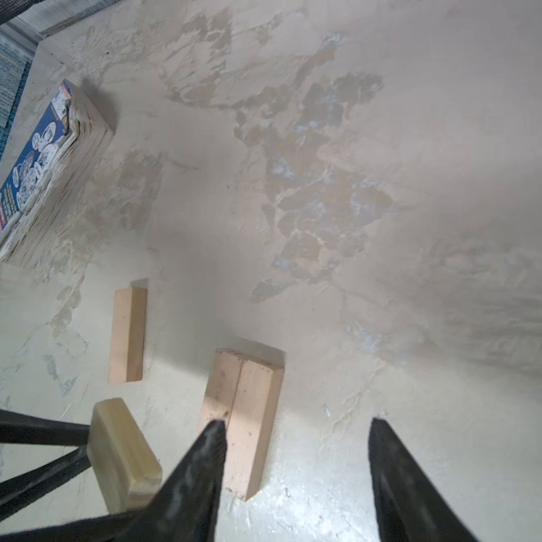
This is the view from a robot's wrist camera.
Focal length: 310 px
Suppose the picture is reflected across a vertical line. Would the pale wood block at x=128, y=309 then sit to the right or left of the small end-grain block at x=255, y=403? right
If you were aiming the camera, would you swing it right or left to put the pale wood block at x=128, y=309 dead centre? left
